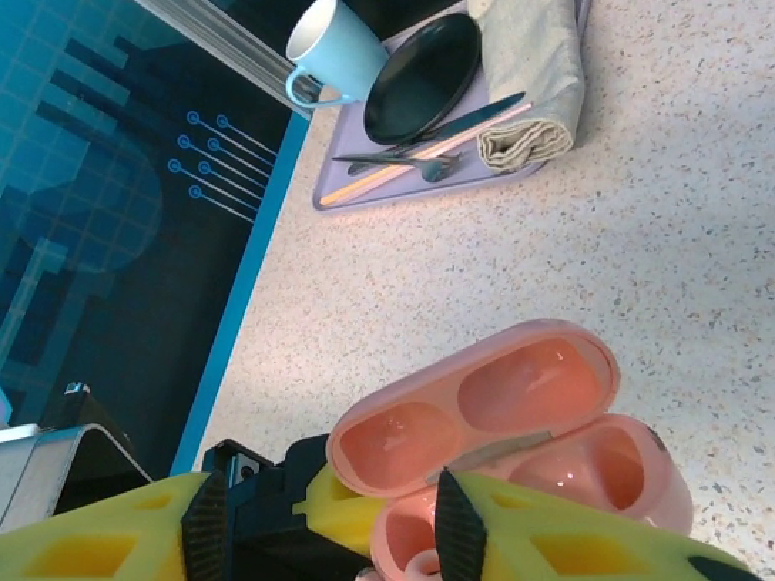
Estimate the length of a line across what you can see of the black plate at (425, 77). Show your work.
Actual size: about 14.8 cm
Opposite edges: (368, 135), (477, 27)
Apparent size = sqrt((477 - 368)^2 + (135 - 27)^2) = 153 px
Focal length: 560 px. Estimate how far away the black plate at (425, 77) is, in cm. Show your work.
Distance = focal length * actual size / apparent size = 560 * 14.8 / 153 = 54.2 cm
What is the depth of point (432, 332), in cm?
45.6
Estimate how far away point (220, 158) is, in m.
0.78
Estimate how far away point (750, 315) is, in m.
0.29
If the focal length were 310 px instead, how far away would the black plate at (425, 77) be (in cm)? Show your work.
Distance = focal length * actual size / apparent size = 310 * 14.8 / 153 = 30.0 cm
